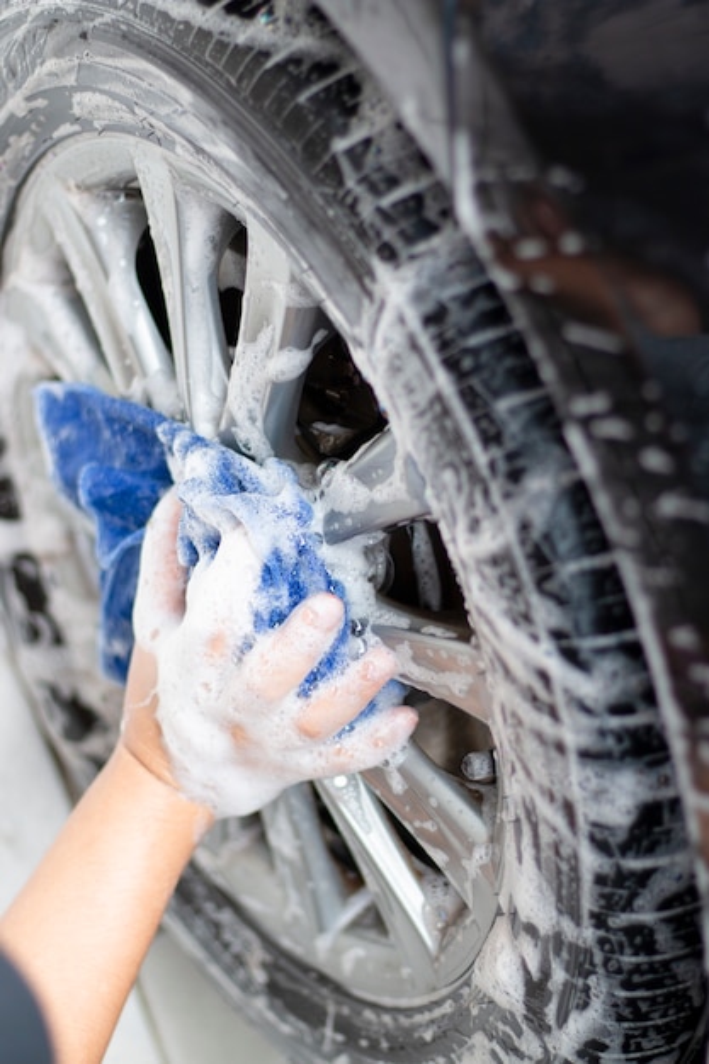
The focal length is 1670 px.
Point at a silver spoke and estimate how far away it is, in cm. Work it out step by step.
Location: (189, 284)
Edge pixels: (158, 155), (213, 434)
Apparent size = √((213 − 158)² + (434 − 155)²) = 284 px
Actual size ≈ 17.0 cm
Depth = focal length × actual size / apparent size = 1670 × 17.0 / 284 = 100.0 cm
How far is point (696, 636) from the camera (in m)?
0.719
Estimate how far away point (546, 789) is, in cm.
83.7
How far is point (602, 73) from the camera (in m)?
0.754
